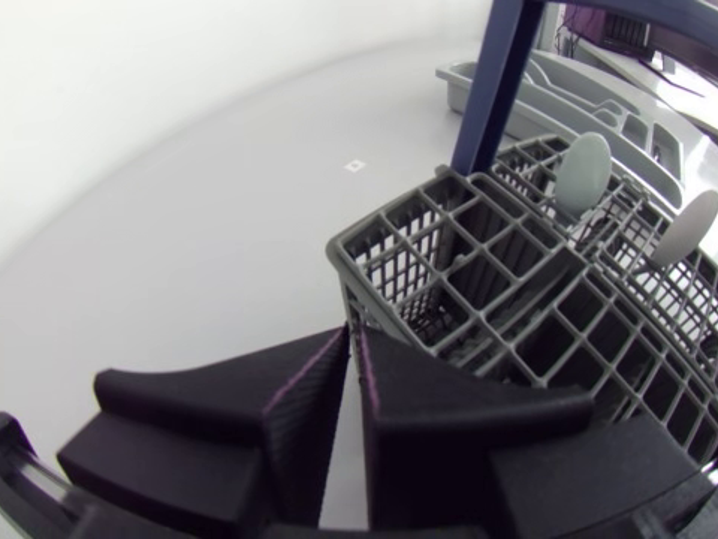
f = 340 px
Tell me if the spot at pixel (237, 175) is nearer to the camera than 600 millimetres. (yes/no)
yes

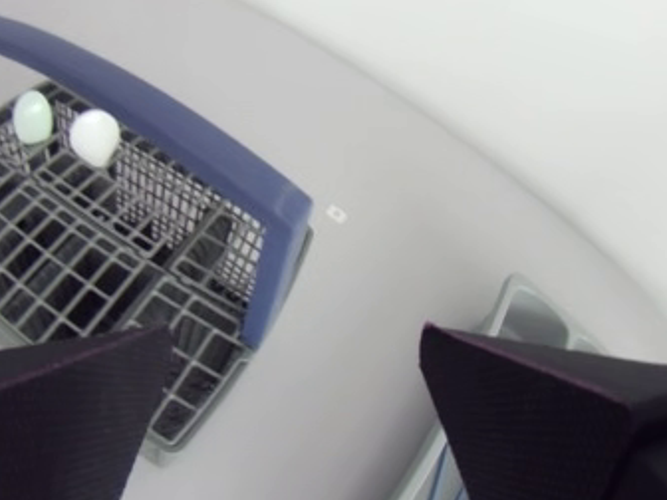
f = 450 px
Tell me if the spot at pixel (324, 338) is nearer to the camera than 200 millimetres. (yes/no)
no

